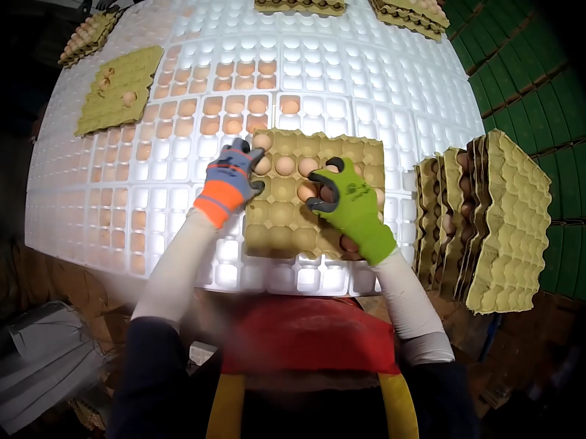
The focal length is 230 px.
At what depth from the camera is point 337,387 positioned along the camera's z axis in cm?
17.2

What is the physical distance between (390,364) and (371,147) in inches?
16.73

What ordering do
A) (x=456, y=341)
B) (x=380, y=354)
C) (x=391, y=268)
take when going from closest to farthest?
1. (x=380, y=354)
2. (x=391, y=268)
3. (x=456, y=341)

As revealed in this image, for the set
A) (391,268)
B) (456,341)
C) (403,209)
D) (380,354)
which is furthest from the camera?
(456,341)

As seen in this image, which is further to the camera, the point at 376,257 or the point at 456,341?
the point at 456,341

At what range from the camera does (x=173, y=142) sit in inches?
18.67

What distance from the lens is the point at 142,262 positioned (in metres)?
0.480

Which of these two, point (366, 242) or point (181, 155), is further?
point (181, 155)

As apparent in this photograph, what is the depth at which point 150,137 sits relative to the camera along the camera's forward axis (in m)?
0.471

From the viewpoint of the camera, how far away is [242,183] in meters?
0.361

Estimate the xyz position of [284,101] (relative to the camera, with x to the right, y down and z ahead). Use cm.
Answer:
(-1.5, -30.9, 53.0)

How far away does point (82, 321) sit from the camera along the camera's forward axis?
3.795ft

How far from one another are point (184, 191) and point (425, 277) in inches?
23.14

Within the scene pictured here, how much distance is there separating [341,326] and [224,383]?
17.2 centimetres

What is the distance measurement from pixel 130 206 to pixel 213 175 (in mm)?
302

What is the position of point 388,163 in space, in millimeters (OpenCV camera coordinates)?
(238, -136, 507)

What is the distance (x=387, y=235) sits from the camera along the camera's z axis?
32.6 centimetres

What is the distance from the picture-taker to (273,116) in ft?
1.626

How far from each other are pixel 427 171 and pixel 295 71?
16.27 inches

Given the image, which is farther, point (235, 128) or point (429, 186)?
point (235, 128)

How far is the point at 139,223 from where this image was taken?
467mm

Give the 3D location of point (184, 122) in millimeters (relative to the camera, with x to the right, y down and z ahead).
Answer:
(-267, -249, 480)

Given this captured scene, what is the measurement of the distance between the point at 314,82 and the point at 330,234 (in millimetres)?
388
